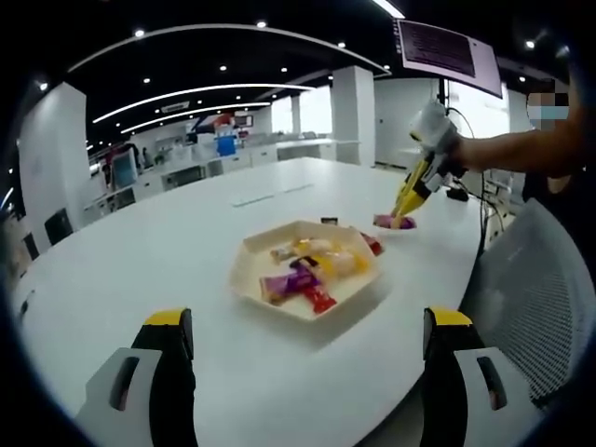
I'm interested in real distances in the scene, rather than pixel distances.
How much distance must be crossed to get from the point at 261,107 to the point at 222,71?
2.60 m

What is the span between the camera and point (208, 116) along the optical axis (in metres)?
5.33

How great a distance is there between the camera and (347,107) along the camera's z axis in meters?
3.71

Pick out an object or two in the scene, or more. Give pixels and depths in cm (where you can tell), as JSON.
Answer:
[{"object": "cream hexagonal tray", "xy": [249, 247], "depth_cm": 32.2}, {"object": "grey mesh chair", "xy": [531, 289]}]

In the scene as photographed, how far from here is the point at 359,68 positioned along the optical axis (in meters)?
3.20

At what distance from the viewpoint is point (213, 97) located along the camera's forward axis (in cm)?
481.6

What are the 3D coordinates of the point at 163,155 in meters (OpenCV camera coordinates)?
(-3.760, -1.855, 3.962)

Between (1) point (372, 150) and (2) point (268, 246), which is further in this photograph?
(1) point (372, 150)

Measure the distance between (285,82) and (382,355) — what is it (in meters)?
6.18

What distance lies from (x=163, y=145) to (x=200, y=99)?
1985mm

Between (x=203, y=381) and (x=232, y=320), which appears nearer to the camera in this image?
(x=203, y=381)

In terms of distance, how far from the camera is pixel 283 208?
0.53 m

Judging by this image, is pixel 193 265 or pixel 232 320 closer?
pixel 232 320

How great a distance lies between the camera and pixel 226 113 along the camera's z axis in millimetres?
5559

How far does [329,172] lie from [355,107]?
364.6 centimetres

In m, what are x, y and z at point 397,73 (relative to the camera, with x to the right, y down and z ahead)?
(2.212, -3.707, 3.302)

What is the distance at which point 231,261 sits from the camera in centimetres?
32.5

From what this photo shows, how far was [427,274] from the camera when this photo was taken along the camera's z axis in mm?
263
